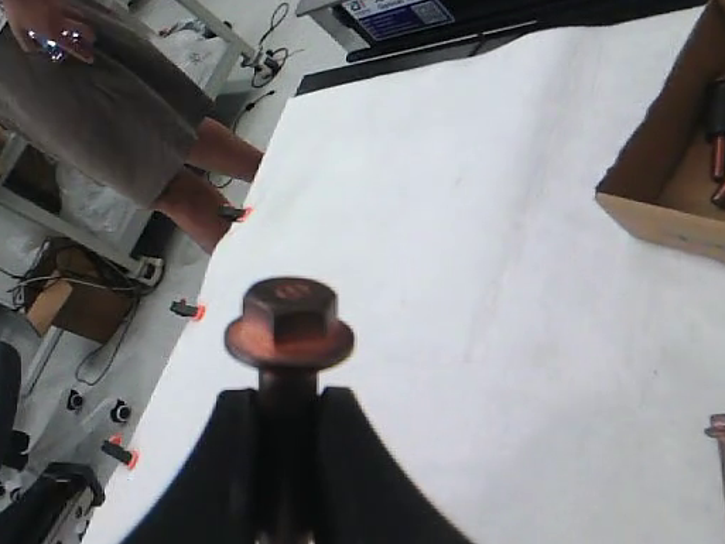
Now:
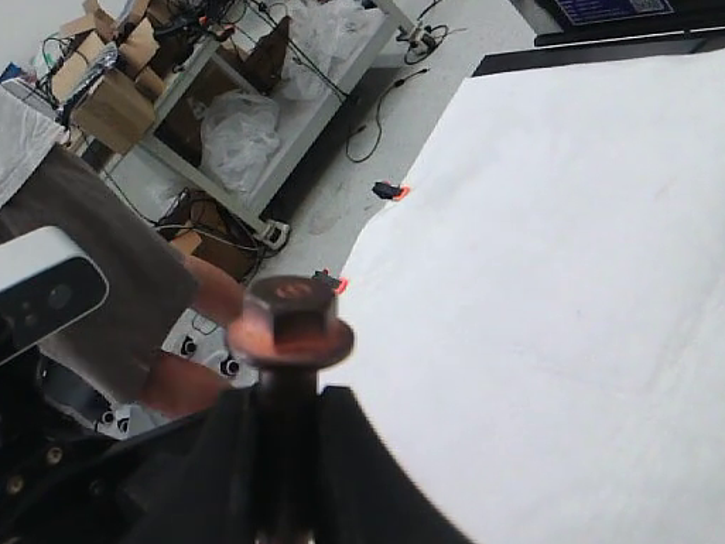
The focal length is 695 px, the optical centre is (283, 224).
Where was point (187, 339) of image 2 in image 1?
[72, 393]
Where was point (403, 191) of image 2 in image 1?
[246, 211]
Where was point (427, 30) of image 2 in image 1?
[269, 54]
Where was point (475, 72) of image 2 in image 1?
[297, 92]
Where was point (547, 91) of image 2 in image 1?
[359, 103]
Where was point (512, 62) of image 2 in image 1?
[327, 79]
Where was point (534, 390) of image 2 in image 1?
[375, 380]
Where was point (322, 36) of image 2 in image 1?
hidden
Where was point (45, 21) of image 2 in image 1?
out of view
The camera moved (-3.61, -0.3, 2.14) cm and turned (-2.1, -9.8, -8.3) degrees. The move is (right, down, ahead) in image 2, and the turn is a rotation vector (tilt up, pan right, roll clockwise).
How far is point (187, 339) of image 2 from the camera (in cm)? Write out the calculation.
Same point in image 1: (72, 393)
Lens distortion: small
Corrected for the turn = (72, 393) rotated by (2.1, 9.8, 8.3) degrees = (178, 338)
Disparity in x = 178 - 187 = -9 px, too small to triangulate
Depth ≈ 264.0 cm
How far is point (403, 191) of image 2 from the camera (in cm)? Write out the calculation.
Same point in image 1: (246, 211)
Lens distortion: small
Corrected for the turn = (246, 211) rotated by (2.1, 9.8, 8.3) degrees = (369, 189)
Disparity in x = 369 - 403 = -34 px
Pixels from centre = 369 - 283 = 86 px
Depth = (focal length × move right - pixels from centre × move ahead) / disparity = (695 × (-3.61) - 86 × 2.14) / (-34) = (-2508.95 - 184.04) / (-34) = -2692.99 / (-34) = 79.2 cm
